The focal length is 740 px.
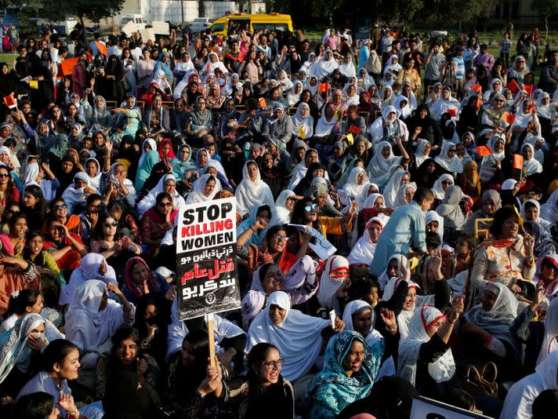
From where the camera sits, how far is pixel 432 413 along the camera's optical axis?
3.51 m

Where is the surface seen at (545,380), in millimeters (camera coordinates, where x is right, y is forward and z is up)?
(1606, 4457, -1031)

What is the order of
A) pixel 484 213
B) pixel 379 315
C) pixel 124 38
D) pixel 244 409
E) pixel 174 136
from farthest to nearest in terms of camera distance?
pixel 124 38
pixel 174 136
pixel 484 213
pixel 379 315
pixel 244 409

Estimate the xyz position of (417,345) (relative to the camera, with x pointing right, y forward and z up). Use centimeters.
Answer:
(93, 499, -92)

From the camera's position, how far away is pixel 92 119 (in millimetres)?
11958

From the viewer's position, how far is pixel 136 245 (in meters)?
7.19

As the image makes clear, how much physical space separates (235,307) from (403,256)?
84.0 inches

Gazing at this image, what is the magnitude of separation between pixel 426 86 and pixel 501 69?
1.65 metres

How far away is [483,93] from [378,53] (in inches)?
202

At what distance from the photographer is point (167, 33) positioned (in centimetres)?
3037

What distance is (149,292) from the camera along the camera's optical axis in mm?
6136

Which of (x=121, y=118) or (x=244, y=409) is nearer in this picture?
(x=244, y=409)

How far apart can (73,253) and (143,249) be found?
77cm

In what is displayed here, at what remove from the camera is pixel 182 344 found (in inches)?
200

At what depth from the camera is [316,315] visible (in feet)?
20.7

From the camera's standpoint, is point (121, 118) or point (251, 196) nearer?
point (251, 196)

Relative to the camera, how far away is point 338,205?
8704 millimetres

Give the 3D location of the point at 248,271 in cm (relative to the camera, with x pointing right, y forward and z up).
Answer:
(-28, 677, -57)

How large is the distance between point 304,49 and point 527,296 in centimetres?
1142

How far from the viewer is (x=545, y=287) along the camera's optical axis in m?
6.01

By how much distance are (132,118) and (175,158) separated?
81.5 inches

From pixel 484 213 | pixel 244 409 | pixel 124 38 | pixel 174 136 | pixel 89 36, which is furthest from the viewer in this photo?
pixel 89 36

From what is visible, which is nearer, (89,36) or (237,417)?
(237,417)
